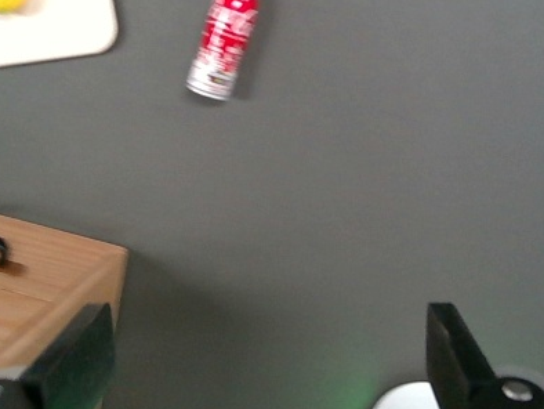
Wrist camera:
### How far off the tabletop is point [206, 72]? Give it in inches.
around 1.6 inches

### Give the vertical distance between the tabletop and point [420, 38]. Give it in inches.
around 0.0 inches

